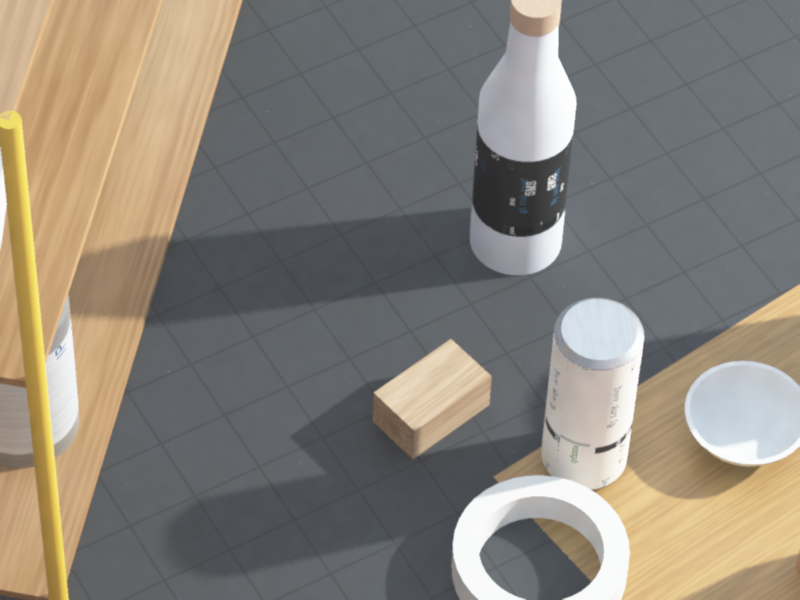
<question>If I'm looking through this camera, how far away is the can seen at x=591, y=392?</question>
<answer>6.5 feet</answer>
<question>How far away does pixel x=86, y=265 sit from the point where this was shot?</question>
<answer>7.1 feet</answer>
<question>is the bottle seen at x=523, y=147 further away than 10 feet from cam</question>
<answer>No</answer>
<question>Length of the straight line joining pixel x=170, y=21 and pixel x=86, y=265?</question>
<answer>0.7 feet</answer>
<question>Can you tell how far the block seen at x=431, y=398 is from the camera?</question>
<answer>6.8 feet</answer>
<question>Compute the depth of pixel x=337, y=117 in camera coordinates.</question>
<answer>7.3 feet</answer>
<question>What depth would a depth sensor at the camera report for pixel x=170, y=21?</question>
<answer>7.5 feet</answer>
